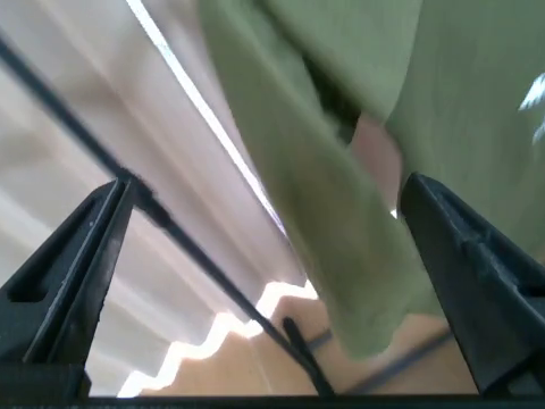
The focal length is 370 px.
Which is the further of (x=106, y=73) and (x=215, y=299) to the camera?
(x=215, y=299)

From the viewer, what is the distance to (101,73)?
1.716 ft

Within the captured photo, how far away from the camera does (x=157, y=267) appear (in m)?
0.789

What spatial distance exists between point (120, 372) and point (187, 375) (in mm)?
206

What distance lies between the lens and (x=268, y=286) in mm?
1034

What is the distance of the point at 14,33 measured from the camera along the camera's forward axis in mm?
460

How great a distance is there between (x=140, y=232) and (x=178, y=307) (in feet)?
0.920

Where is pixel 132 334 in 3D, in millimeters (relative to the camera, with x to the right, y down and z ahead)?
(-356, 329, 905)

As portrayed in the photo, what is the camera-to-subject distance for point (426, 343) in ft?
3.080

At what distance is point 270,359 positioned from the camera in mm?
1049

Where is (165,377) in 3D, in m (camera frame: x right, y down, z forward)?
(-0.332, 0.535, 1.111)

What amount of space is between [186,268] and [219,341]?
395 millimetres

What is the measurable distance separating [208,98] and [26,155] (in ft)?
0.976

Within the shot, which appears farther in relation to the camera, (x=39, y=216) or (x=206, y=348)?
(x=206, y=348)

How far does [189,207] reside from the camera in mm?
740

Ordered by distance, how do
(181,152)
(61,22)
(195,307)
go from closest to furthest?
(61,22)
(181,152)
(195,307)

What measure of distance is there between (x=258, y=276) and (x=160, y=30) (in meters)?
0.642

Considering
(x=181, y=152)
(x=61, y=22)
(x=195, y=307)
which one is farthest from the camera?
(x=195, y=307)

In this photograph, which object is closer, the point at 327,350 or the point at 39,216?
the point at 39,216

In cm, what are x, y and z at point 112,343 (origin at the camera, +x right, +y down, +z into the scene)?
(-40.4, 35.2, 89.8)

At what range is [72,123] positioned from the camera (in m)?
0.354

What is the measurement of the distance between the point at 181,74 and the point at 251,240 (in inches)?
16.77

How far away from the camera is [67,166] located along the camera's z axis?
57.4cm
